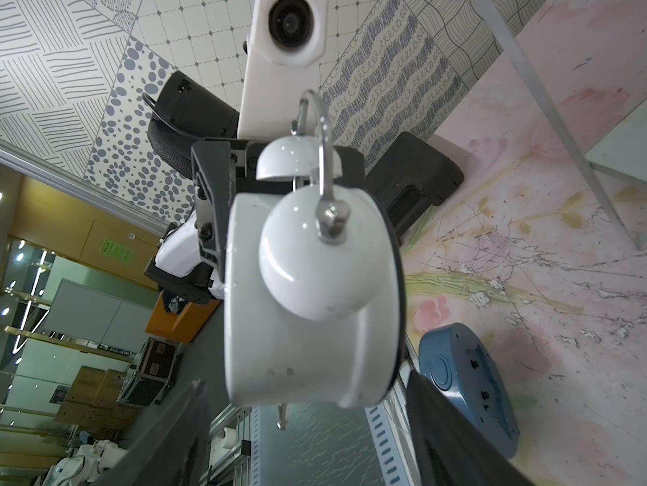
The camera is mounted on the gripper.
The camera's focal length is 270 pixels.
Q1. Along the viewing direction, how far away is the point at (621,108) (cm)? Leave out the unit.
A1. 36.9

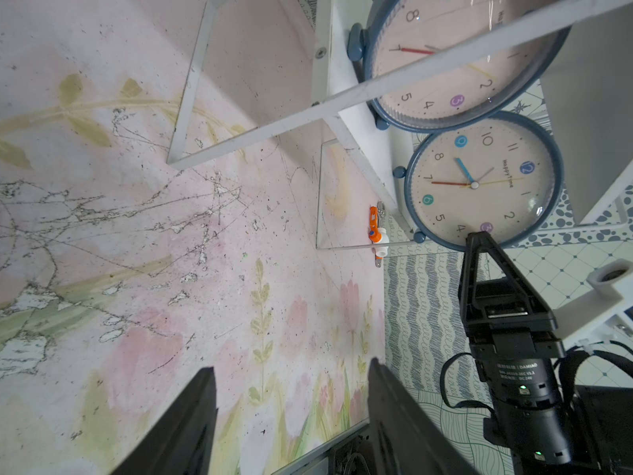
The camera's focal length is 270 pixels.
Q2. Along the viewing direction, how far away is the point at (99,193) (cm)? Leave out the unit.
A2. 18.1

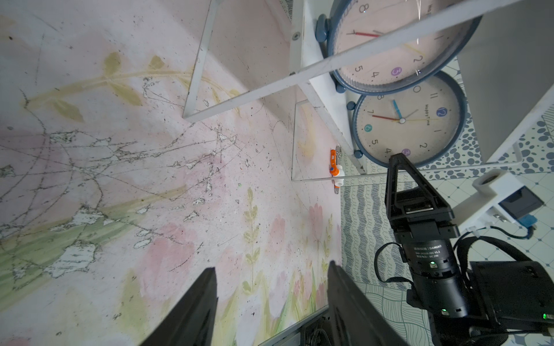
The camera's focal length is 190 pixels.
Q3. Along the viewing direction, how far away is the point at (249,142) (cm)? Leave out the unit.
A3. 34.7

